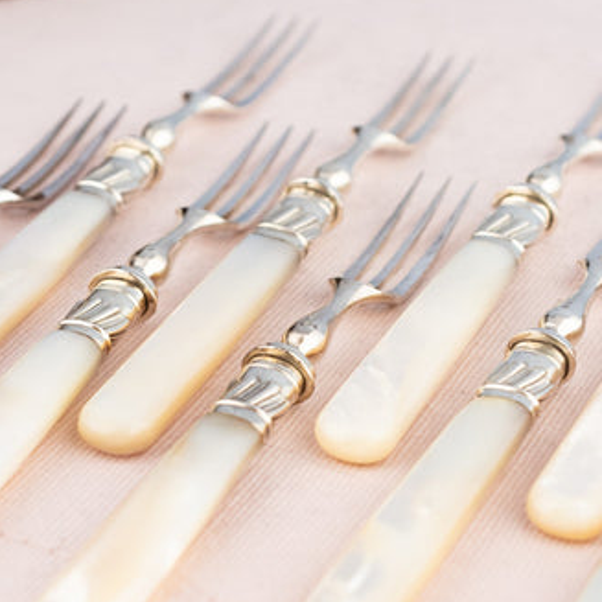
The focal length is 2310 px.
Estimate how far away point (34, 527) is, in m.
0.423
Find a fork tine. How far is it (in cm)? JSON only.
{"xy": [431, 251], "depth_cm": 49.6}
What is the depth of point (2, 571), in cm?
41.3
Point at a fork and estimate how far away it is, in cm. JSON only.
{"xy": [194, 481], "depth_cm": 41.5}
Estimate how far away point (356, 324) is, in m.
0.479
